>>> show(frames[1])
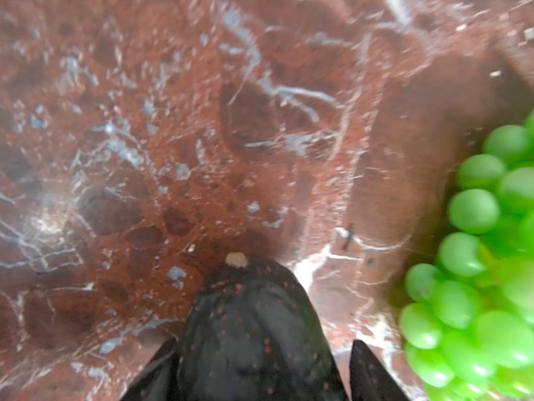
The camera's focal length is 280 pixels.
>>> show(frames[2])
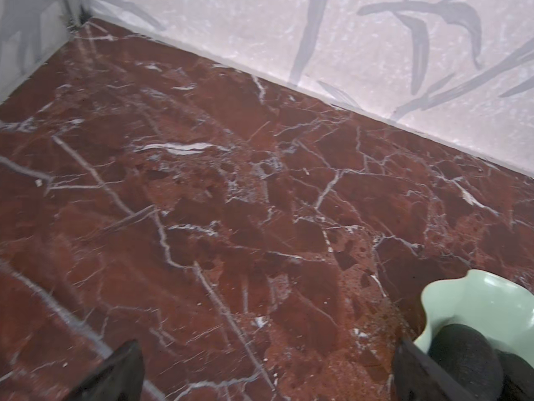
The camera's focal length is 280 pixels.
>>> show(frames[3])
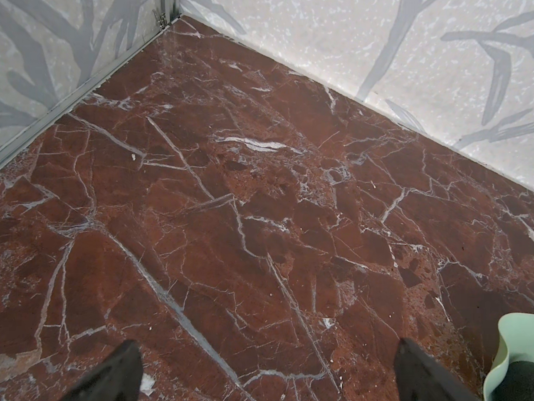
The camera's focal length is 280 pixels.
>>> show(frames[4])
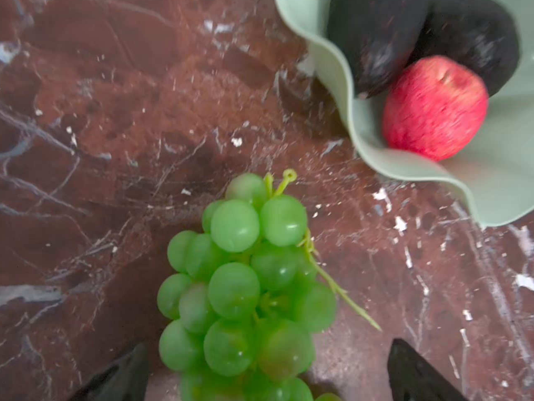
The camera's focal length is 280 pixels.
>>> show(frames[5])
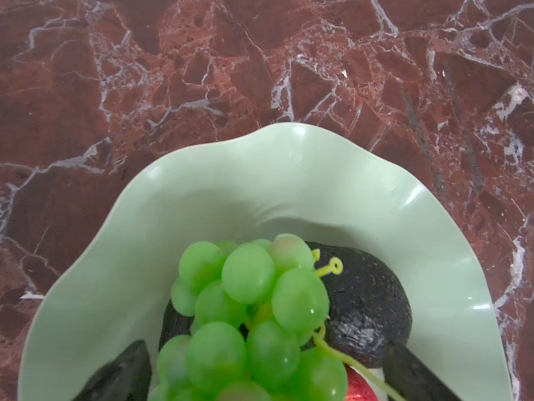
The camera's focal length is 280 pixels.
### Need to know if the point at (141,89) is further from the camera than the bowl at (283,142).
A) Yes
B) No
A

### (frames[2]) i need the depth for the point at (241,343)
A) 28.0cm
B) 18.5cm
A

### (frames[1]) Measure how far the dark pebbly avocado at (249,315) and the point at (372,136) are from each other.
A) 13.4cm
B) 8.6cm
B

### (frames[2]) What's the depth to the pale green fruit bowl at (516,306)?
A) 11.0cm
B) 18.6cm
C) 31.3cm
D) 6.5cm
C

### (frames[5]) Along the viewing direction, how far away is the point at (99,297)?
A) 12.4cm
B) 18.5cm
A

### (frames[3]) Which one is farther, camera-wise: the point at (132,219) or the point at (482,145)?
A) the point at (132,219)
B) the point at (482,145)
B

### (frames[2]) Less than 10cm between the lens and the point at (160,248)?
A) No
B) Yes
A

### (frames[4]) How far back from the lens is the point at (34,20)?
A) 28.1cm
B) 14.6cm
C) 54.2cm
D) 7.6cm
B

